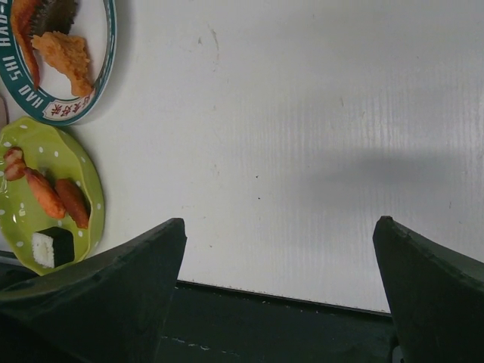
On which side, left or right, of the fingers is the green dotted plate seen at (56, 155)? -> Left.
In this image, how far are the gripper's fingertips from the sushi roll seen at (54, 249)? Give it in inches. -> 13.8 inches.
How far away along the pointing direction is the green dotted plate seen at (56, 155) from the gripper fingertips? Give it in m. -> 0.188 meters.
